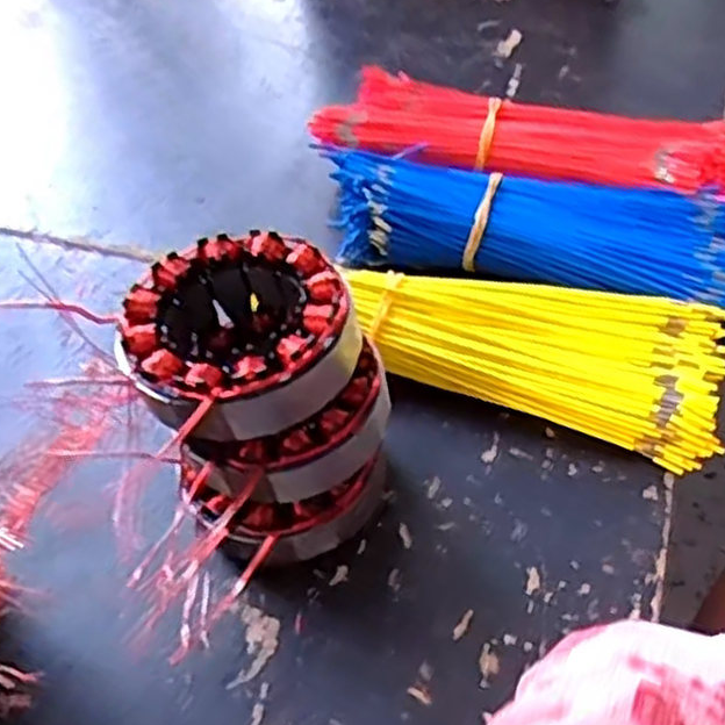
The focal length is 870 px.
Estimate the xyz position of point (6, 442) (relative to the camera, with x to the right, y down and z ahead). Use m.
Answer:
(-0.168, 0.040, 0.458)

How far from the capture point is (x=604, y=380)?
0.411 meters

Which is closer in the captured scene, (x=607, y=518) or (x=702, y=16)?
(x=607, y=518)

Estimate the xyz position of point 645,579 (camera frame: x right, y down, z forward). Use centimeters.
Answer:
(12.5, 9.6, 36.5)

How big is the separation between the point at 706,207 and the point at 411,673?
302mm

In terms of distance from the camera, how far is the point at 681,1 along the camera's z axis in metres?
0.706

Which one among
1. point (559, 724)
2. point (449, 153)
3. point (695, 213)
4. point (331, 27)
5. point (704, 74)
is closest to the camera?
point (559, 724)

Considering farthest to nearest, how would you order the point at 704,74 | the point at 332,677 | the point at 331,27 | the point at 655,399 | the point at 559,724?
the point at 331,27 > the point at 704,74 > the point at 655,399 > the point at 332,677 > the point at 559,724

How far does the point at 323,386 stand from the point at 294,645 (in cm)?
11.4

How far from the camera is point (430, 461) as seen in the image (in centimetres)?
42.0

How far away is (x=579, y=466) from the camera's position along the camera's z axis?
40.9 centimetres

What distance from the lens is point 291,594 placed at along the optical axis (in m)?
0.386

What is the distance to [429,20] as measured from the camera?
0.688m

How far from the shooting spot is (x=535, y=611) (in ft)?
1.186

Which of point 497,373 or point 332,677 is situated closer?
point 332,677

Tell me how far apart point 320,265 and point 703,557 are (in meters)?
0.752

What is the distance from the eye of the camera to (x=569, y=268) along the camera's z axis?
46.0 centimetres

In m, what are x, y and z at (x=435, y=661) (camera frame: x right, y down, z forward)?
(0.031, 0.125, 0.356)

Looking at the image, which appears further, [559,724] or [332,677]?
[332,677]

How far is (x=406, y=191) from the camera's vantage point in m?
0.489

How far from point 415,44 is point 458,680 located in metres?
0.486

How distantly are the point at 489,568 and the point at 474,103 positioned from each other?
30.2 cm

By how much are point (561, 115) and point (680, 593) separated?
0.608m
